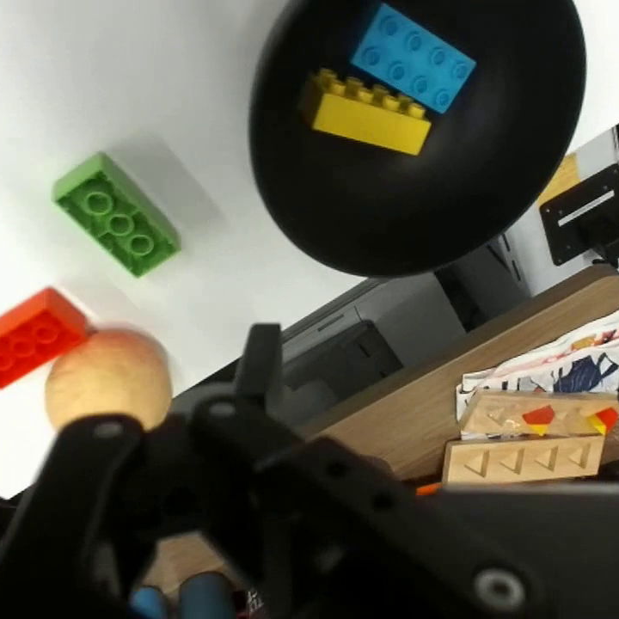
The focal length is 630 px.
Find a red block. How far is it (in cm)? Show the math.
Location: (24, 338)
Opposite edges: (5, 312), (39, 367)
Size in pixels = √((39 − 5)² + (367 − 312)²) = 65 px
Physical size ≈ 3.7 cm
Distance = focal length × physical size ÷ size in pixels = 630 × 3.7 ÷ 65 = 35.9 cm
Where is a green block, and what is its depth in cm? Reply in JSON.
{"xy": [116, 215], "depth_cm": 33.1}
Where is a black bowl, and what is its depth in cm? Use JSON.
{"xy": [437, 207], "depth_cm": 37.1}
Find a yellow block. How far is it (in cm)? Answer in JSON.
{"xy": [371, 121], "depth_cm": 33.0}
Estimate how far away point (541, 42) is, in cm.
30.9
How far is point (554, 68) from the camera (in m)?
0.314
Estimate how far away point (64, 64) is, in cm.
29.9
